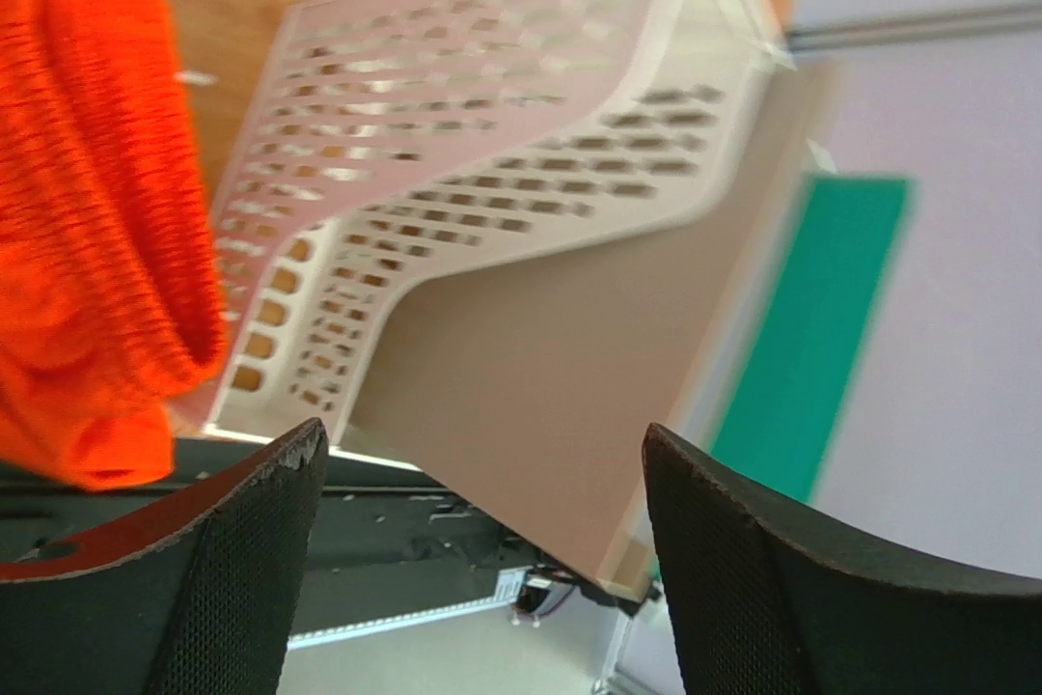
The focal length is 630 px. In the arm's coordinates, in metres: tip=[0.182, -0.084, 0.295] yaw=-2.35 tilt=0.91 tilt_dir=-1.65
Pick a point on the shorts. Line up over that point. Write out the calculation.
Shorts: pixel (20, 246)
Where the gripper would land: (175, 284)
Error right in the picture ≈ -0.054 m
Error up in the picture ≈ 0.022 m
Picture right, in the arm's axes = (cos(yaw), sin(yaw)) = (cos(-2.35), sin(-2.35)) = (-0.703, -0.711)
Picture up, in the arm's axes = (-sin(yaw), cos(yaw)) = (0.711, -0.703)
Move = error right · picture right + error up · picture up = -0.054 · (-0.703, -0.711) + 0.022 · (0.711, -0.703) = (0.054, 0.023) m
Goal = tip + move = (0.182, -0.084) + (0.054, 0.023) = (0.236, -0.061) m
Distance to move = √(0.054² + 0.023²) = 0.059 m
Lined up already (within 0.02 m)? 0.059 ≥ 0.02, so no
